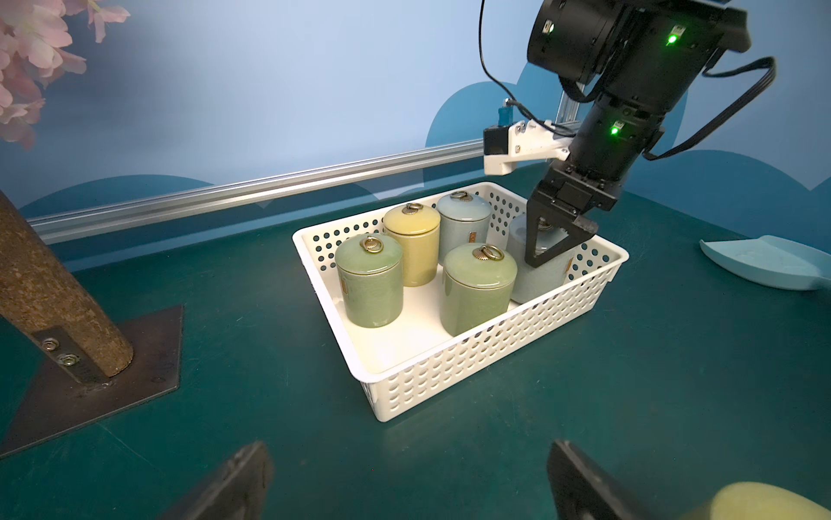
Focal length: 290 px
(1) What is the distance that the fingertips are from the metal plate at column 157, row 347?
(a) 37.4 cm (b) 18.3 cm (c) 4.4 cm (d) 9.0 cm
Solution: a
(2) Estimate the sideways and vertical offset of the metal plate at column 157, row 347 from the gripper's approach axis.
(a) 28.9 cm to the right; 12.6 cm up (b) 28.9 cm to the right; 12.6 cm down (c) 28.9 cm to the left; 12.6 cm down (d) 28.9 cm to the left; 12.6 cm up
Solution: c
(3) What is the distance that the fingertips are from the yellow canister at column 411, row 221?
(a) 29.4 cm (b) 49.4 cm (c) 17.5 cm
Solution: a
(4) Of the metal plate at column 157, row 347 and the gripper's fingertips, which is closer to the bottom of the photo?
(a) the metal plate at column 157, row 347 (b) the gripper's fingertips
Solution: b
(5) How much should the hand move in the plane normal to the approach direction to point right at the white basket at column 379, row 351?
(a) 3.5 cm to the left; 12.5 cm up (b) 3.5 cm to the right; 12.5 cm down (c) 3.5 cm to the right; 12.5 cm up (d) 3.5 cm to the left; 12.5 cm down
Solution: d
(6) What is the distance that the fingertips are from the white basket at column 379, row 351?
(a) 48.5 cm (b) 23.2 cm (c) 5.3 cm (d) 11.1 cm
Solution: b
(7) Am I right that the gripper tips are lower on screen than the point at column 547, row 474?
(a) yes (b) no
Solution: b
